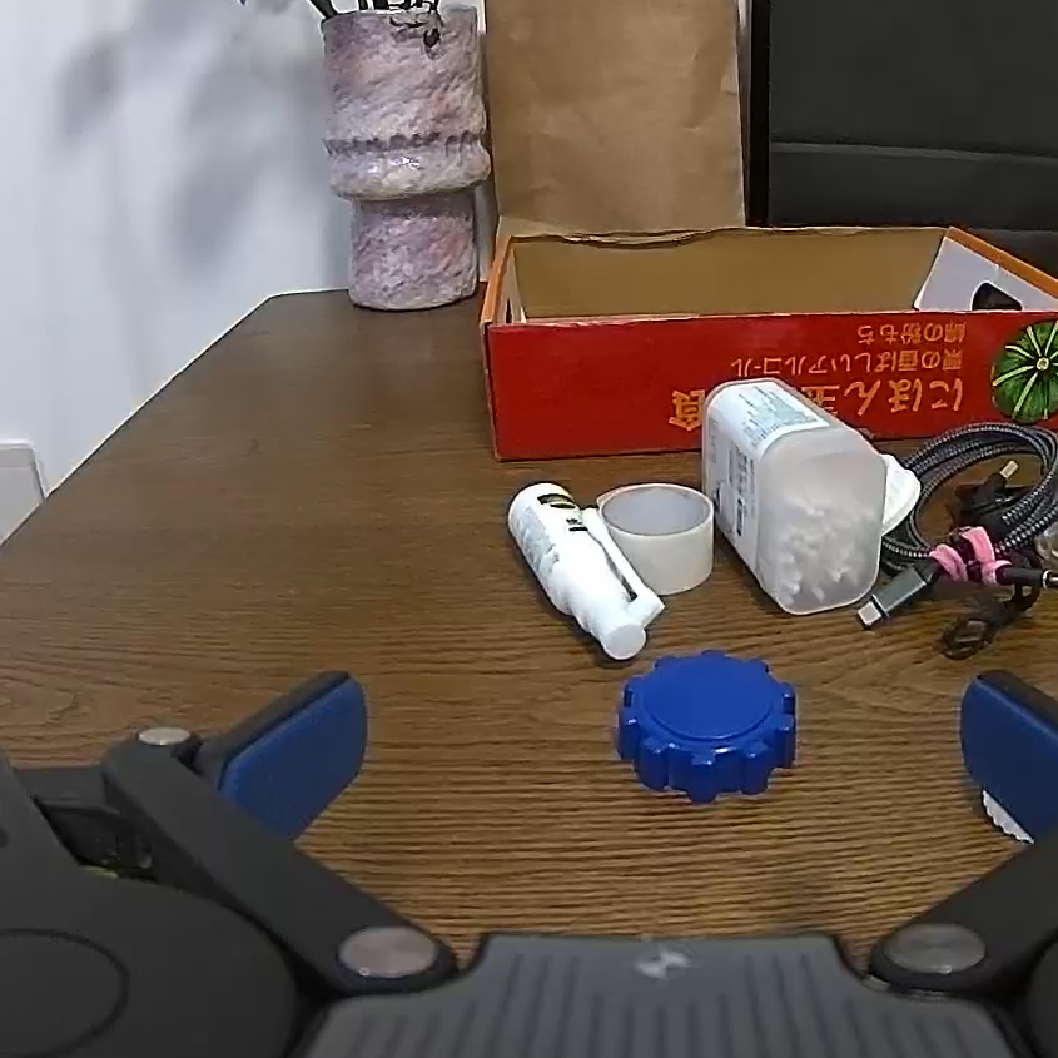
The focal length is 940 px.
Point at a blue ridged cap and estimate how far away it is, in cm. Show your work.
Pixel: (708, 721)
Endpoints: (616, 727), (796, 727)
Apparent size = 796 - 616 = 180 px
Physical size ≈ 5.2 cm
Distance = focal length · physical size / apparent size = 940 · 5.2 / 180 = 27.2 cm
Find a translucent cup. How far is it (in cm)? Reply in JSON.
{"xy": [660, 539], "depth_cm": 34.4}
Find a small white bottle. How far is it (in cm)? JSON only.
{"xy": [581, 547], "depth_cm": 33.1}
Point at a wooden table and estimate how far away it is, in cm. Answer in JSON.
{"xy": [371, 516], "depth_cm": 41.1}
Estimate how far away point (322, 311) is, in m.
0.732
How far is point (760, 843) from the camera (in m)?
0.238
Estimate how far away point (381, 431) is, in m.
0.500
